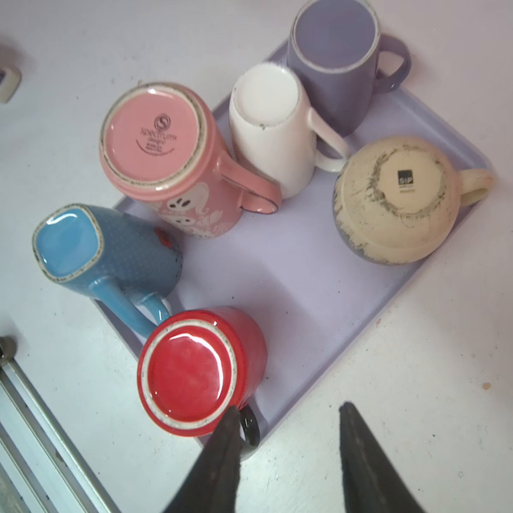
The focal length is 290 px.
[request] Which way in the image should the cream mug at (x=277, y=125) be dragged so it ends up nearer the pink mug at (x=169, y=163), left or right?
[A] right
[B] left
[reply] B
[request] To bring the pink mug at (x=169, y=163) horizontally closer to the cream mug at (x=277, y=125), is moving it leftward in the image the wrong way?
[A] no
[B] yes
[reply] B
